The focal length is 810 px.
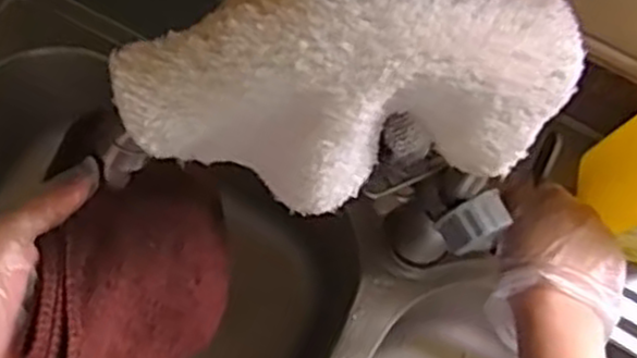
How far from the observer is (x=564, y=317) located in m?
0.480

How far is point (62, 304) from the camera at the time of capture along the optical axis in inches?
15.76

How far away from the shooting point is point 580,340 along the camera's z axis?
1.527 ft

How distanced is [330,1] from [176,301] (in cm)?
22.7

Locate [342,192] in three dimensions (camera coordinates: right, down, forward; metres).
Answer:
(0.010, 0.006, 0.367)

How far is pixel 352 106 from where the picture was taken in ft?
1.014

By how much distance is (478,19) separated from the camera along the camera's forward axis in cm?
31.1

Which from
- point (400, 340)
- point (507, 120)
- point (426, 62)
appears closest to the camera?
point (426, 62)

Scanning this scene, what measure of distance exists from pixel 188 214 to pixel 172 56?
0.172m

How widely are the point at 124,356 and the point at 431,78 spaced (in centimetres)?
24.1

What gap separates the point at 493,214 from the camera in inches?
20.03

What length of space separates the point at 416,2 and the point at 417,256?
0.353 meters

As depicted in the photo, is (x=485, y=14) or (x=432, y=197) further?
(x=432, y=197)

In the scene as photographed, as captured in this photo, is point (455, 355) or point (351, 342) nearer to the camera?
point (351, 342)

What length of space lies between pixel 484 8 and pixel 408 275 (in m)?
0.359

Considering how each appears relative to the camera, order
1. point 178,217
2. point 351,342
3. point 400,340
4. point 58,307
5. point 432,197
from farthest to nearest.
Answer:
1. point 400,340
2. point 351,342
3. point 432,197
4. point 178,217
5. point 58,307

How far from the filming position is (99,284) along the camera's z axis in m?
0.420

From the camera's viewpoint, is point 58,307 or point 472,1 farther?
point 58,307

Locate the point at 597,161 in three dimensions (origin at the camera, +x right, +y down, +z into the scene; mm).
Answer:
(209, -12, 643)

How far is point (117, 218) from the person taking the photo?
430 mm

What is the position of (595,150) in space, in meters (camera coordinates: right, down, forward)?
(0.211, -0.021, 0.654)

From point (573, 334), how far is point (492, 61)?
21.5 centimetres

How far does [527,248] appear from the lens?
533mm
